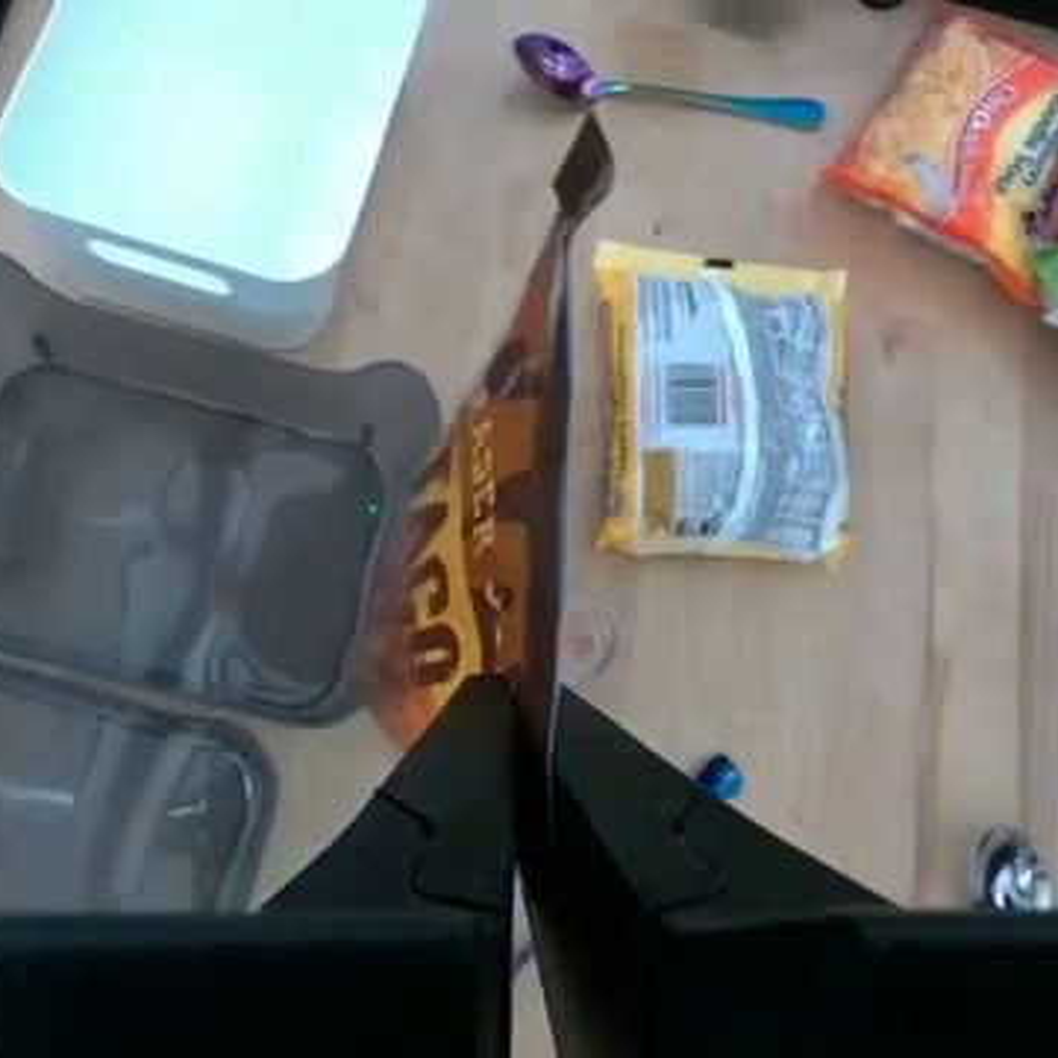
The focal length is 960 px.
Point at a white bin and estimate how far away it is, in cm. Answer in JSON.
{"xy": [198, 116], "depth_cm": 44.4}
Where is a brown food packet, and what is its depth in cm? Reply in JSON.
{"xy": [477, 577], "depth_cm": 12.2}
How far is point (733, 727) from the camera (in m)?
0.420
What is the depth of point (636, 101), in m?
0.492
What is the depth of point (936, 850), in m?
0.418
